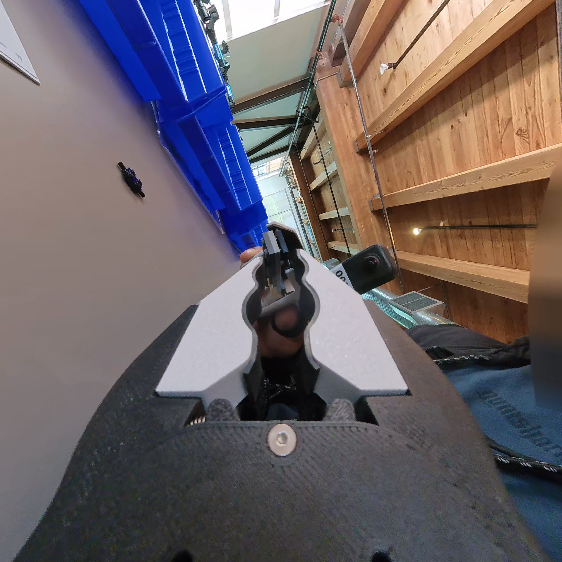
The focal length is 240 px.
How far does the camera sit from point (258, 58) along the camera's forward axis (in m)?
3.960

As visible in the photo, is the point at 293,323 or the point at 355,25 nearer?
the point at 293,323

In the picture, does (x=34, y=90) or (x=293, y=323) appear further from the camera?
(x=293, y=323)

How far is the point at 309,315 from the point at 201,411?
5.7 centimetres

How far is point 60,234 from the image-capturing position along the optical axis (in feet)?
0.359

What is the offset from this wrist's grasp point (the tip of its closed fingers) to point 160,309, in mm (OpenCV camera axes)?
(-87, 37, 17)

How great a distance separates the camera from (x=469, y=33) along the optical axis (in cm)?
208.5

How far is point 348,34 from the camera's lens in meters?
3.862

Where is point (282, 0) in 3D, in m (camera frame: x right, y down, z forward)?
(0.022, -3.758, 3.155)

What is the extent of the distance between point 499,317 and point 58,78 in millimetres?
4360

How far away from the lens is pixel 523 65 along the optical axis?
2.034 m

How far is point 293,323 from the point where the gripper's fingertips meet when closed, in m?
0.079

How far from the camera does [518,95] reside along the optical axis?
7.008ft

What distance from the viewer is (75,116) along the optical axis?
0.498 feet

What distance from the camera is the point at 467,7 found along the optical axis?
2291 mm

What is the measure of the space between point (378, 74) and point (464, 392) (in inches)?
206.25

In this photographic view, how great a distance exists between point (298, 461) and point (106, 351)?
108mm

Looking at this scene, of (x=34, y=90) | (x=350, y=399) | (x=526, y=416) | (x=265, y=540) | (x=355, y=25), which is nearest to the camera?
(x=265, y=540)

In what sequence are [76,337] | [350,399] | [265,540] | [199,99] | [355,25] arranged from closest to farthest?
[265,540] < [350,399] < [76,337] < [199,99] < [355,25]

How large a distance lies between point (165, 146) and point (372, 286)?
32.8 centimetres

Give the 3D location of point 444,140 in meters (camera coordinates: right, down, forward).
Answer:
(2.122, -1.822, 3.061)

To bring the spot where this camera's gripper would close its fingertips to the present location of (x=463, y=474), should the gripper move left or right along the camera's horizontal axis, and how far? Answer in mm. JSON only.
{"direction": "right", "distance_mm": 37}

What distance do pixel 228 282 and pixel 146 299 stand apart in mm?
84

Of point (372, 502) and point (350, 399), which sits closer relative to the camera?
point (372, 502)

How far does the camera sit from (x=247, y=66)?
4.045m

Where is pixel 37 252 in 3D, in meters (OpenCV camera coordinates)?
(-0.099, -0.012, 0.096)

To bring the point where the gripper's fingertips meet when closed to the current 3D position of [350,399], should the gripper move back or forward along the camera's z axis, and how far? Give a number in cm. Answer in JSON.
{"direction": "back", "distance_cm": 8.9}
